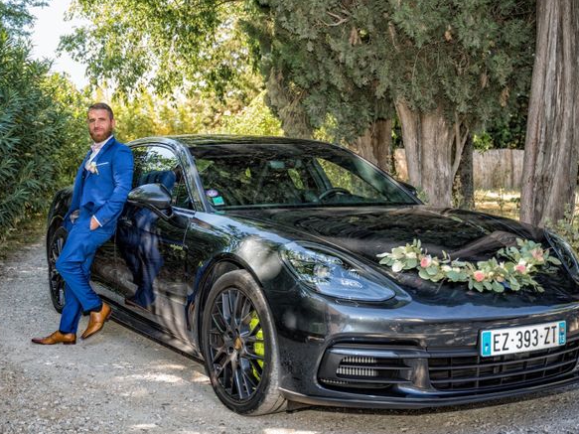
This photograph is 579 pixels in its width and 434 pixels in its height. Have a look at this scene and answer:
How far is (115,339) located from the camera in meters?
6.24

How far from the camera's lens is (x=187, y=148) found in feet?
18.0

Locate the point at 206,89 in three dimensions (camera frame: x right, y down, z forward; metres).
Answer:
(-1.73, -2.64, 17.23)

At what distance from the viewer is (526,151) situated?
9.01 meters

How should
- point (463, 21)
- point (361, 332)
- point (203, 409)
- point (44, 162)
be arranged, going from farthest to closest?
point (44, 162)
point (463, 21)
point (203, 409)
point (361, 332)

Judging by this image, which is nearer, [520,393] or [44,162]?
[520,393]

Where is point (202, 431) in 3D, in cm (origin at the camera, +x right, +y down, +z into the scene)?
(-45, 110, 423)

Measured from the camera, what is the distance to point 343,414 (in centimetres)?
456

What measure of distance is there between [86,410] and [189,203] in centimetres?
139

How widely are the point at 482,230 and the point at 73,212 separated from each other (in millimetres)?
3070

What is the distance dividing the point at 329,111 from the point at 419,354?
7.67m

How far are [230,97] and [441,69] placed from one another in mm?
26502

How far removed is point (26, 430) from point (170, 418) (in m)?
0.74

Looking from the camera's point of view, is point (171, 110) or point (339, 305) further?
point (171, 110)

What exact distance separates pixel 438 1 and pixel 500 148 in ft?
59.9

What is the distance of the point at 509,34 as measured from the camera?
925 centimetres

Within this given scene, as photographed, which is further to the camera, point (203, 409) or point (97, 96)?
point (97, 96)

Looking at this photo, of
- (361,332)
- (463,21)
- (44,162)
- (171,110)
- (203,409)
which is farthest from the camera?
(171,110)

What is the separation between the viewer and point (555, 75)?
8714 millimetres

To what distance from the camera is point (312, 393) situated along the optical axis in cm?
394

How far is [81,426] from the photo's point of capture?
4.27 meters

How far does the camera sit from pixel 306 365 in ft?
12.9

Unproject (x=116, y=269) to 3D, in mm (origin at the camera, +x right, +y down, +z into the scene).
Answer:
(-1217, 371, 5827)
